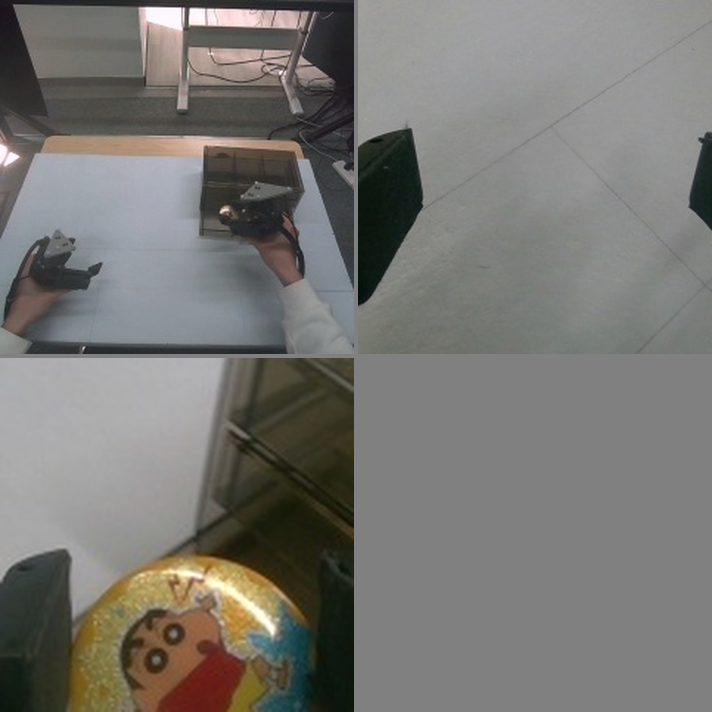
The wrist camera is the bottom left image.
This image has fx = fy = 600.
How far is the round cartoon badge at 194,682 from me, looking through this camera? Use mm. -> 83 mm.
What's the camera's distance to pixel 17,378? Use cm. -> 29.0 cm.
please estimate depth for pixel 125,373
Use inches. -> 11.8 in.
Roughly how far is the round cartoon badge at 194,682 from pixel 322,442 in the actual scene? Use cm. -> 8.6 cm.
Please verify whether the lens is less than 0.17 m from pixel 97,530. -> Nope.
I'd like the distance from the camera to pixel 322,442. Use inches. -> 5.9 in.
